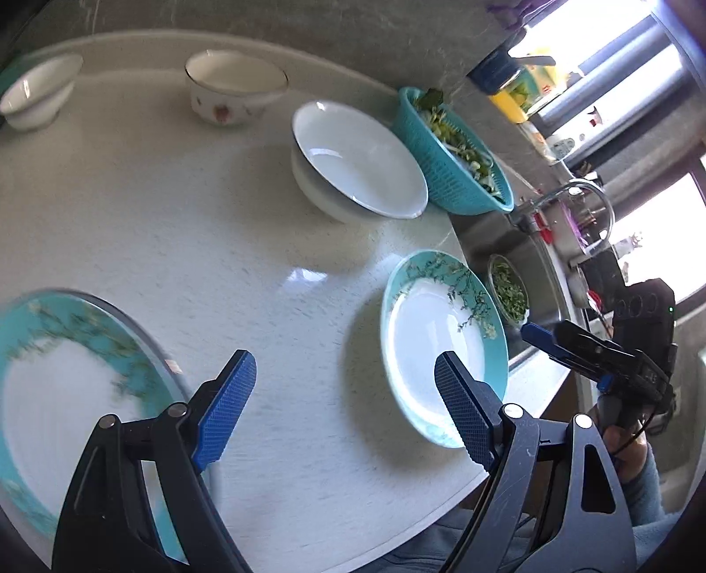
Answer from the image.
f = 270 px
Q1. Which is nearer in depth, the spot at (424, 511) or the spot at (319, 515)?
A1. spot at (319, 515)

Q2. Find out if the tabletop near (177, 229) is farther than 10 cm from the camera
(yes/no)
A2. yes

Q3. Check whether the distance from the camera to the spot at (405, 351) exceeds 10 cm. (yes/no)
A3. yes

Q4. What's the range from the camera to the spot at (414, 447)? Report lengths in cm.
A4. 20.9

Q5. Determine the distance from the spot at (222, 217) to the tabletop near (177, 229). Report lengths in cm.
A5. 3.9

Q6. How far is the spot at (160, 191) from the spot at (414, 447)? Report lengths in cm.
A6. 30.9

